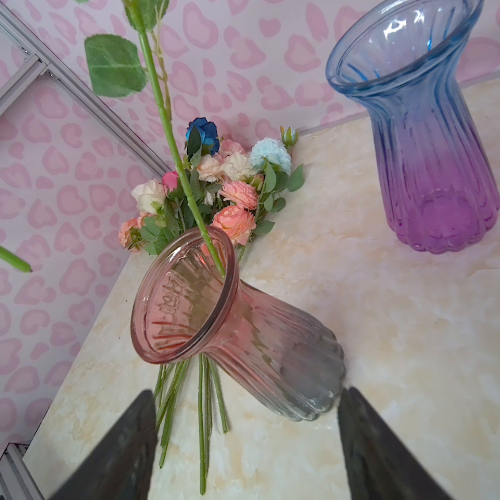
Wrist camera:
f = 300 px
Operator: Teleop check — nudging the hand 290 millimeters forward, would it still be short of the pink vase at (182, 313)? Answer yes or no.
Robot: no
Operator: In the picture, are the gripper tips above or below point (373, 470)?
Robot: above
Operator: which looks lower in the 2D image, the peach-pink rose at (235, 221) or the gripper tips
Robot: the gripper tips
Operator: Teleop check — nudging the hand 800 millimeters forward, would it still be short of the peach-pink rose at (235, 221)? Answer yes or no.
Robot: no
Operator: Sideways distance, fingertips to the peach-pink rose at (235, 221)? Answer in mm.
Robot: left by 11 millimeters
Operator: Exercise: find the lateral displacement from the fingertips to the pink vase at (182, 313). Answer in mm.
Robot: left by 50 millimeters
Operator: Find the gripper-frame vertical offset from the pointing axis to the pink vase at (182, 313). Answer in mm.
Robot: down by 78 millimeters
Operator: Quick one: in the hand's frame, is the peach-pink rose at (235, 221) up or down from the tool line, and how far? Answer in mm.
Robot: down by 104 millimeters
